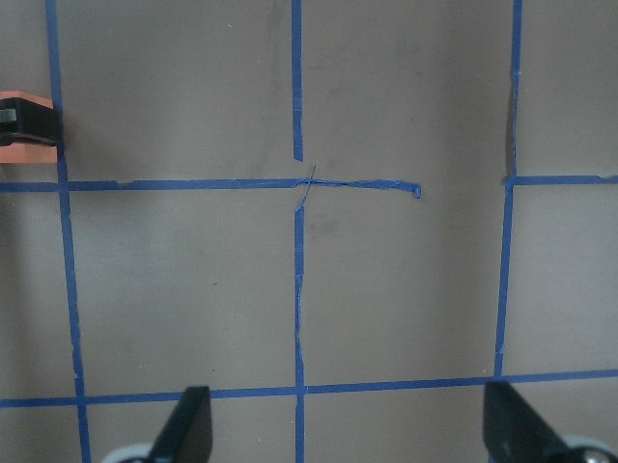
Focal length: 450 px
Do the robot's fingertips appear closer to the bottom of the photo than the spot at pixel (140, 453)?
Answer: no
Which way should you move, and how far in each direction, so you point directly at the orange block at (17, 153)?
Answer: left: 27.7 centimetres; up: 10.4 centimetres
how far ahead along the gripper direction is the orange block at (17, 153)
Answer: ~24.9 centimetres
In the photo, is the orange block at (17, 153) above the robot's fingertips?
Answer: yes
